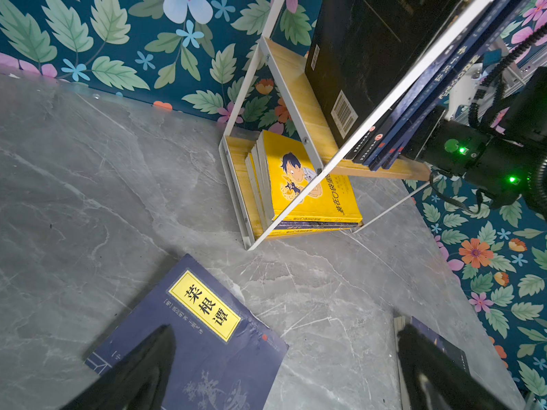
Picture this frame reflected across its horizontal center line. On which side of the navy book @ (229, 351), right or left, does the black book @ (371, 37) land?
right

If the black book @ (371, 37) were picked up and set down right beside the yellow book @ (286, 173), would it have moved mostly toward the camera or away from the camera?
away from the camera

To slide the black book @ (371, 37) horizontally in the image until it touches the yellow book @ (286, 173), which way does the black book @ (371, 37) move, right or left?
left

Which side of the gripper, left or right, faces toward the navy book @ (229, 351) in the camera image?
left

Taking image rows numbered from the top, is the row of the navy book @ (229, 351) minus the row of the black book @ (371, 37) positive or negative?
positive

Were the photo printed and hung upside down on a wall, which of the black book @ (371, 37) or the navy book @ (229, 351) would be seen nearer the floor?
the black book

